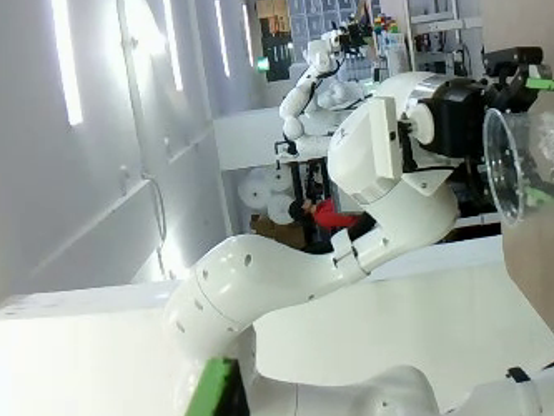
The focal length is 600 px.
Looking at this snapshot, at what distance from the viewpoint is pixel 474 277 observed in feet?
6.345

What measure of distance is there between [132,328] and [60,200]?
135.0 cm

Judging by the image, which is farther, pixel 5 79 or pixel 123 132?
pixel 123 132

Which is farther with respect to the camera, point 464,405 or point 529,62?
point 464,405

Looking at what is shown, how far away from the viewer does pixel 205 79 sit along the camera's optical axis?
5.706 metres

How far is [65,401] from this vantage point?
2.131 m

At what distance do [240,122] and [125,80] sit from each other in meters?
1.997

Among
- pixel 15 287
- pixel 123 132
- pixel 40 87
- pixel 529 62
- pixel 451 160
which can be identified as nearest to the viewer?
pixel 529 62

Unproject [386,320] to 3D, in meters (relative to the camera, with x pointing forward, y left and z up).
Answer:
(1.981, -0.369, -0.387)

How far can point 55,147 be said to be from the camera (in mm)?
3117

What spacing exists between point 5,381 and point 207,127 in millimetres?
3929

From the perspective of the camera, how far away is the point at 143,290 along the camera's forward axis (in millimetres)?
2323

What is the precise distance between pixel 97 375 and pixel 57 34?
2025 mm

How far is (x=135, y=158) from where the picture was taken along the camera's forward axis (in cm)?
416.1

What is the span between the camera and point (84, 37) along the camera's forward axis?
348.4 cm

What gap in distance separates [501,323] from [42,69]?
2.602 meters

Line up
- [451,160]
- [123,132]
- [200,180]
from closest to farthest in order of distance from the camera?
1. [451,160]
2. [123,132]
3. [200,180]

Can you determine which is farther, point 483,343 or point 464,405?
point 483,343

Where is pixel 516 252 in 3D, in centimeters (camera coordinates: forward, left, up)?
(92.0, -39.2, -7.6)

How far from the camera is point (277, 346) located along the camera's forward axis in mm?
2035

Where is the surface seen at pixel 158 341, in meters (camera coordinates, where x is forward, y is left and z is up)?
(2.066, 0.428, -0.477)

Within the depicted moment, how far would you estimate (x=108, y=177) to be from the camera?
374.0cm

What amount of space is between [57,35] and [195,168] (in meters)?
2.425
